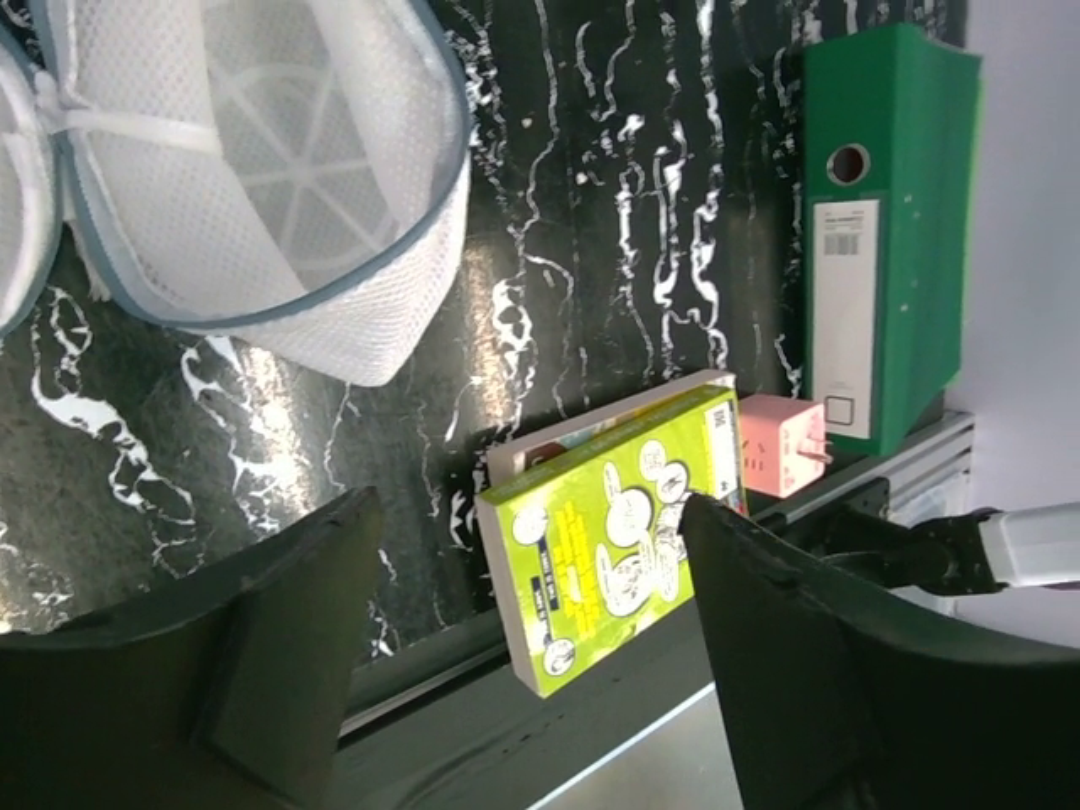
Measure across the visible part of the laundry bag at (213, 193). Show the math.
Actual span ≈ 15.2 cm
Edges: (70, 193), (466, 193)
Span in pixels = 466 − 70 = 396 px
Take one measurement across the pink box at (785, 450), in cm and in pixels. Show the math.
Actual span ≈ 7.6 cm
Edges: (781, 396), (789, 496)
Span in pixels = √((789 − 781)² + (496 − 396)²) = 100 px
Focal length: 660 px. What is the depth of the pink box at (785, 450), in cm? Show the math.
Depth = focal length × actual span ÷ span in pixels = 660 × 7.6 ÷ 100 = 50.2 cm
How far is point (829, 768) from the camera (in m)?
0.071
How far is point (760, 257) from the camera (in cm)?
51.5
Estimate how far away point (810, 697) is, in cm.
7.5
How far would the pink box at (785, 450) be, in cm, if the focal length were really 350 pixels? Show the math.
Depth = focal length × actual span ÷ span in pixels = 350 × 7.6 ÷ 100 = 26.6 cm
